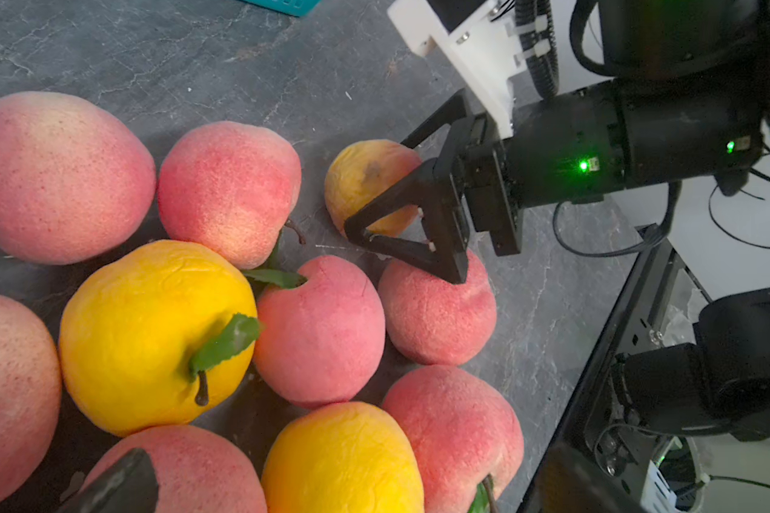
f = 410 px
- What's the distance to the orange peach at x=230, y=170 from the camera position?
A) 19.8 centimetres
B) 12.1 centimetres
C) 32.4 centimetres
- A
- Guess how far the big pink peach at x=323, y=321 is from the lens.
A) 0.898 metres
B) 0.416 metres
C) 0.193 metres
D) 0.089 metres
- C
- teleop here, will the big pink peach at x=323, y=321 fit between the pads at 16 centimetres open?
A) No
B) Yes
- B
